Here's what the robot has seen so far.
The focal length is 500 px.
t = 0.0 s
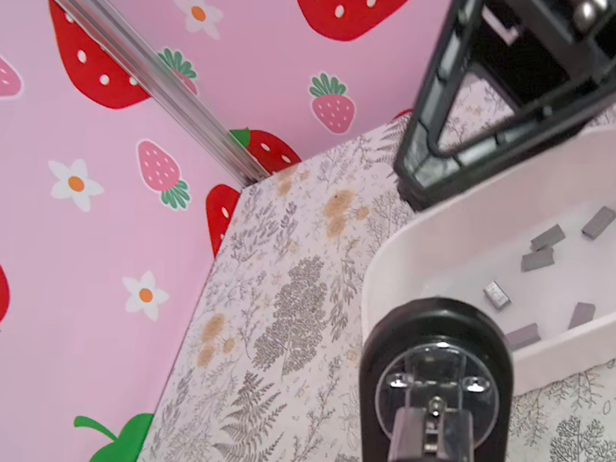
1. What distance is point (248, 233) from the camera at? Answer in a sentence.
The range from the camera to point (248, 233) is 77.4 cm.
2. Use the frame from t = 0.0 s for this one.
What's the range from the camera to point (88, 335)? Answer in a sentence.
Relative to the camera, point (88, 335) sits at a depth of 67.0 cm.
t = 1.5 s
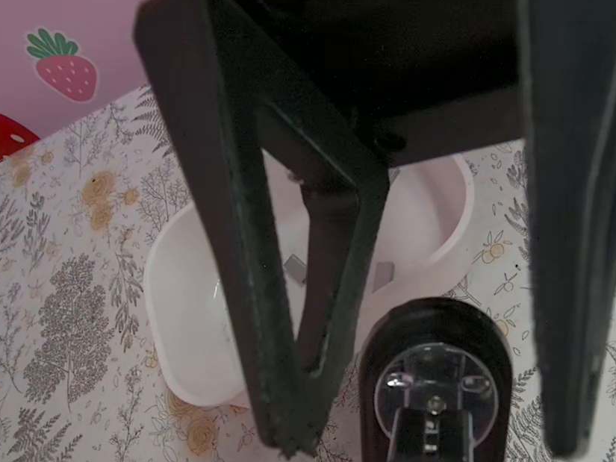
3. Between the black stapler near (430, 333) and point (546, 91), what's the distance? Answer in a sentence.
The vector from the black stapler near (430, 333) to point (546, 91) has a length of 6.0 cm.
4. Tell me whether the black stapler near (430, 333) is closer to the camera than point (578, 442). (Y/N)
N
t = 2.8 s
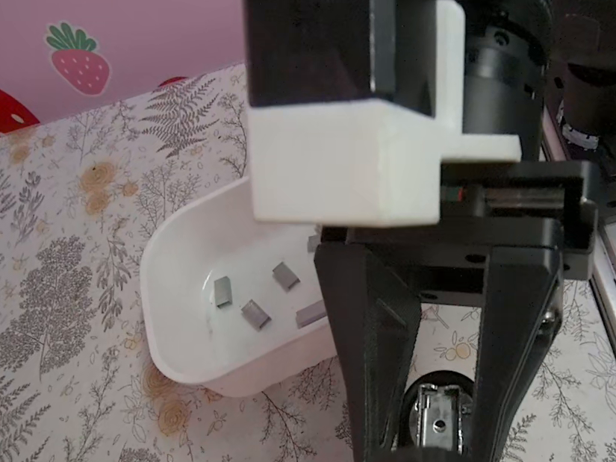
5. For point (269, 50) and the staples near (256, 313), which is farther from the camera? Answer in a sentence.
Of point (269, 50) and the staples near (256, 313), the one sitting further away is the staples near (256, 313).
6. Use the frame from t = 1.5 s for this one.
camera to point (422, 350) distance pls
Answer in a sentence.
The camera is separated from point (422, 350) by 10.8 cm.
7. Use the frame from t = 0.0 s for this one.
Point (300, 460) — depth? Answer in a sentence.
The distance between the camera and point (300, 460) comes out to 44.7 cm.
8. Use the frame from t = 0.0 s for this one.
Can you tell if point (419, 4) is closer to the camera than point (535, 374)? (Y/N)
N
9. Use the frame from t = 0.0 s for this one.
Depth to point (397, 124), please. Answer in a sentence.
Relative to the camera, point (397, 124) sits at a depth of 68.7 cm.
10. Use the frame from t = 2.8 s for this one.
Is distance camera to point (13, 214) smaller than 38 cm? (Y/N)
N
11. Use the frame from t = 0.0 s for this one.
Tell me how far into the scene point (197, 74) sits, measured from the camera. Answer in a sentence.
Point (197, 74) is at a depth of 84.0 cm.
